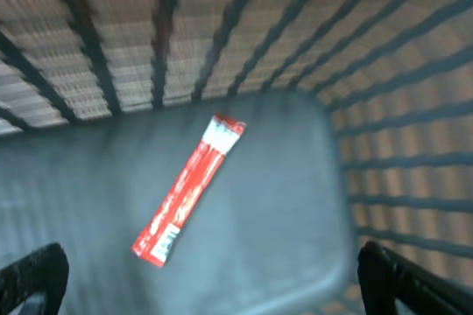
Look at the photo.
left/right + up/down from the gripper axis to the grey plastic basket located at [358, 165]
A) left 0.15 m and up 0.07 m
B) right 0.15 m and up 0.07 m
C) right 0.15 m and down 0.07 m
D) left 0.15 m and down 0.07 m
C
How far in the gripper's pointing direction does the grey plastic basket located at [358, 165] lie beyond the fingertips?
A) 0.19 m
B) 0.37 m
A
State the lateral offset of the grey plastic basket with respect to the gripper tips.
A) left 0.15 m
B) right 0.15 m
B
